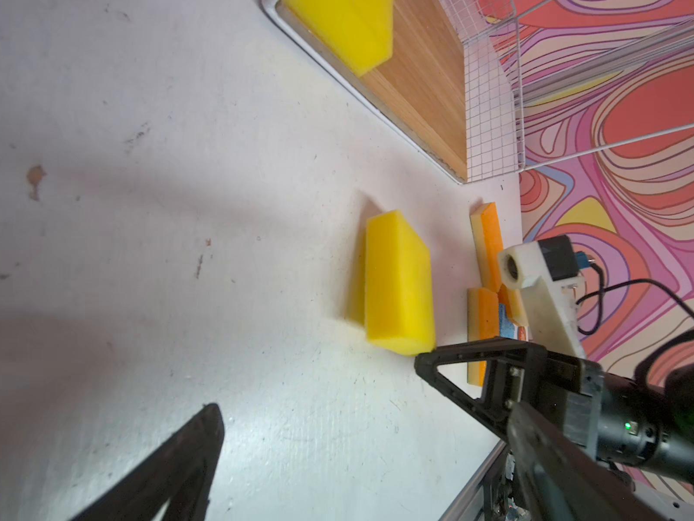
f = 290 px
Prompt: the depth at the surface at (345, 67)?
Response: Approximately 20.5 centimetres.

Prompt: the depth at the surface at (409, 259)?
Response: Approximately 21.2 centimetres.

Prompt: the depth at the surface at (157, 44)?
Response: Approximately 13.0 centimetres.

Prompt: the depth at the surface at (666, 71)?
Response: Approximately 57.8 centimetres.

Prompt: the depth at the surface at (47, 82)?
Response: Approximately 10.5 centimetres.

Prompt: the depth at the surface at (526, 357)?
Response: Approximately 19.5 centimetres.

